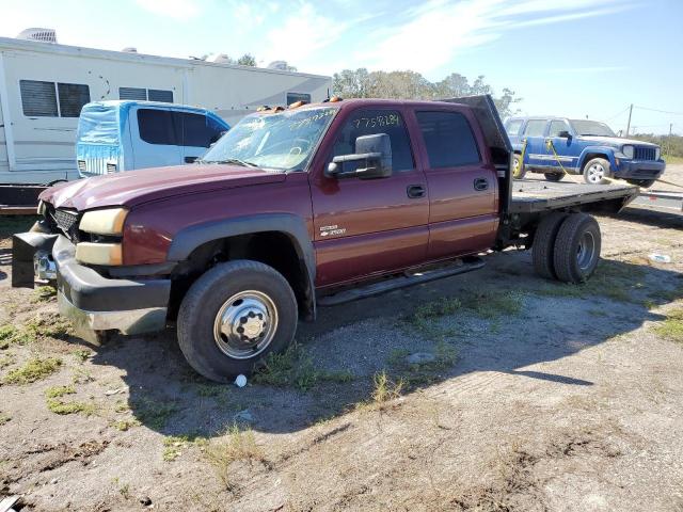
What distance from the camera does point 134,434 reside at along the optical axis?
2.85 metres

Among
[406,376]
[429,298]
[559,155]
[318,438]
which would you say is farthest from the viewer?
[559,155]

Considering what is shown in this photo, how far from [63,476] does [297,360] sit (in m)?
1.59

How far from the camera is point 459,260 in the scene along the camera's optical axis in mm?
5000

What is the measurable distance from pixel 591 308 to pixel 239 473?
383cm

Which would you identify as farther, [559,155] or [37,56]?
[559,155]

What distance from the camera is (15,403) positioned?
10.4 ft

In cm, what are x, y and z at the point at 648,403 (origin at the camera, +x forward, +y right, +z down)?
(317, 188, 91)

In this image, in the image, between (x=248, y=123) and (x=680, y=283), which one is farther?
(x=680, y=283)

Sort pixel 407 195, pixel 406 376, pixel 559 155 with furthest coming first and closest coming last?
pixel 559 155 > pixel 407 195 > pixel 406 376

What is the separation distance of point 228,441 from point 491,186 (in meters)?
3.40

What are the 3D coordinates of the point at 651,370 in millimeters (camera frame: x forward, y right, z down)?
(3637, 2186, 809)

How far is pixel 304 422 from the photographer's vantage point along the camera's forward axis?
296 cm

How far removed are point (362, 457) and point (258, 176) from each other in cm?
190

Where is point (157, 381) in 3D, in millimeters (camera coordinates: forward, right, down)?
(3471, -1239, 844)

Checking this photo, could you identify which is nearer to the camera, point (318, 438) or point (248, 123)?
point (318, 438)

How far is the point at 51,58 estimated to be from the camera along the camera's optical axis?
9.85m

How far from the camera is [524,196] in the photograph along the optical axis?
5504mm

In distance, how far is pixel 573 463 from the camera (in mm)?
2562

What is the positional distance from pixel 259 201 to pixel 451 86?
47.6 meters

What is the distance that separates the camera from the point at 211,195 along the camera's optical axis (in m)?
3.23

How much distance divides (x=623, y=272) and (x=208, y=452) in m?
5.62

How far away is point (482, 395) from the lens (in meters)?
3.26
